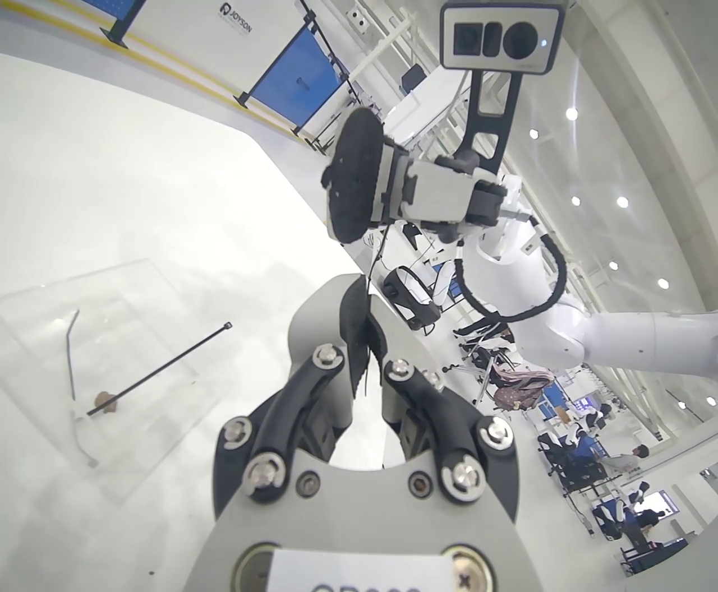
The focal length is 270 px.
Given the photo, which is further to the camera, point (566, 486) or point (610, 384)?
point (610, 384)

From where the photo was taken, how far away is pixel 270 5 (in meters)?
1.96

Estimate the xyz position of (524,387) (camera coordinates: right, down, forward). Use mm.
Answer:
(1560, 899, 2577)

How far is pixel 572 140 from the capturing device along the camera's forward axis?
3.74 metres

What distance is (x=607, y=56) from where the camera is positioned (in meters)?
2.73

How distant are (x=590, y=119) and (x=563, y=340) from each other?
189.46 inches

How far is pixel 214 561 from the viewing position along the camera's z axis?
0.05m

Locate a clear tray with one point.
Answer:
[157, 437]

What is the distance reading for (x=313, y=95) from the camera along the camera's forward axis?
326.9cm

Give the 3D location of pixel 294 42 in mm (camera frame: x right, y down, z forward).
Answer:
(-686, -2423, 2431)

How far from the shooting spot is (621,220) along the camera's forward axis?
394.3cm

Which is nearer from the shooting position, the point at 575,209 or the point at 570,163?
the point at 570,163

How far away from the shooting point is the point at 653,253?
3810 millimetres

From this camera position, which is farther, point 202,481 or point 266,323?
point 266,323

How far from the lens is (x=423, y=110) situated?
410.3 cm

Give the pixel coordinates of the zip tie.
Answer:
[377, 254]

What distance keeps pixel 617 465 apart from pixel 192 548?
18.866ft

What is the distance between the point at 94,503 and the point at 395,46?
5.96m

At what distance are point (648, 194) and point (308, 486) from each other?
5346mm
